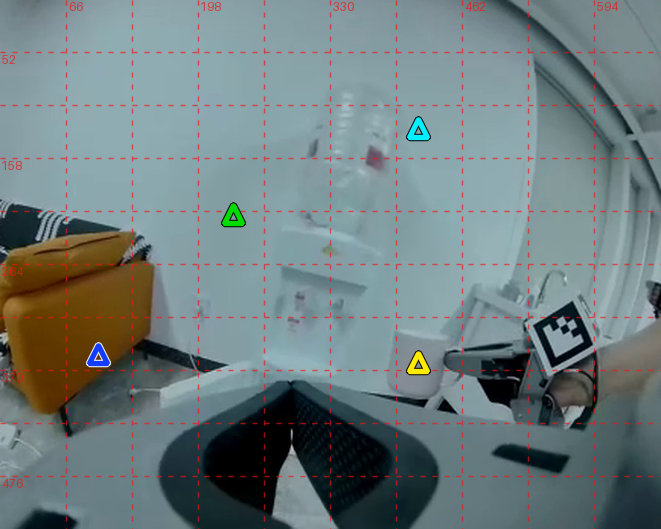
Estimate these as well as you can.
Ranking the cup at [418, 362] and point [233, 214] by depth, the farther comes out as point [233, 214].
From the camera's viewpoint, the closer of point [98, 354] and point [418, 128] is point [98, 354].
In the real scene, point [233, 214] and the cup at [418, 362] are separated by 0.864 meters, point to point.
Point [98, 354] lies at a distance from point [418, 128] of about 1.605 meters.
